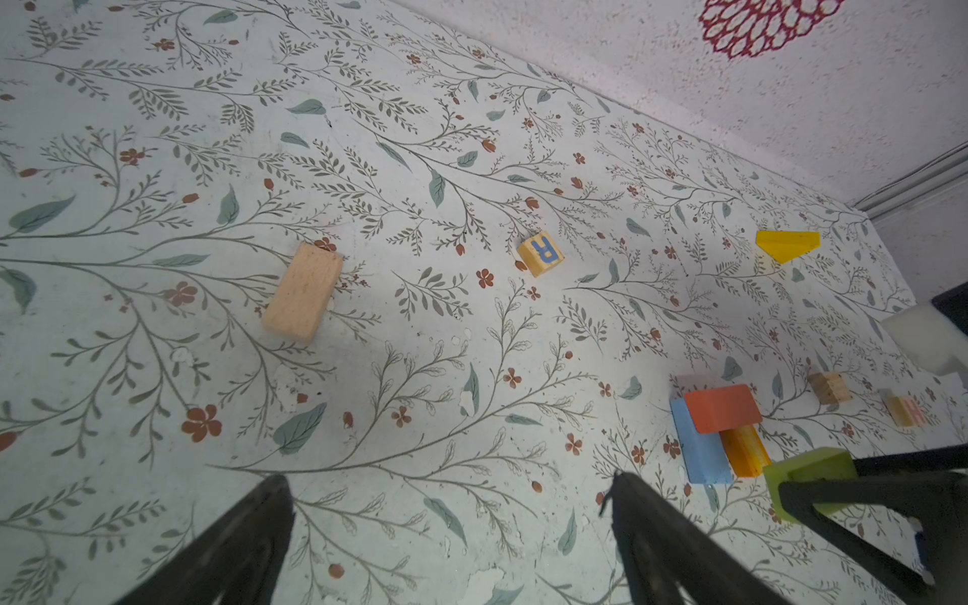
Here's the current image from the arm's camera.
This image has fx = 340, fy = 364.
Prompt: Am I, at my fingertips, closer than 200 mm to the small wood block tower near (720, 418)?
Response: No

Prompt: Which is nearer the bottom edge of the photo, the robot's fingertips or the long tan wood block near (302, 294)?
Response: The robot's fingertips are closer to the bottom edge than the long tan wood block near (302, 294).

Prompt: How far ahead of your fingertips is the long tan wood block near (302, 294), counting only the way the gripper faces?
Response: The forward distance from the fingertips along the approach axis to the long tan wood block near (302, 294) is 136 mm.

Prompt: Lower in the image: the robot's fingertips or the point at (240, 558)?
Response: The point at (240, 558) is lower in the image.

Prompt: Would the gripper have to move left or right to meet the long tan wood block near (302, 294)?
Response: With respect to the fingers, the long tan wood block near (302, 294) is located on the left.

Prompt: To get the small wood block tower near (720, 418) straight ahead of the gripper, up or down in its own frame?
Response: In gripper coordinates, the vertical direction toward the small wood block tower near (720, 418) is down.

